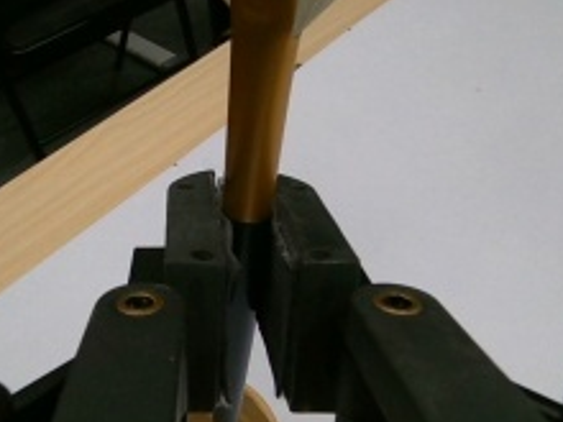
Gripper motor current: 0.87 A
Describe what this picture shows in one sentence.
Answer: A black two-fingered gripper holds a long, thin object with a gold-coloured section and a dark section, above a pale surface with a light wooden edge.
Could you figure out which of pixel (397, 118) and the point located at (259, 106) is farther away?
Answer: pixel (397, 118)
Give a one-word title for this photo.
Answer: Gripping
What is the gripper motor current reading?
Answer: The gripper motor current is 0.87 A.
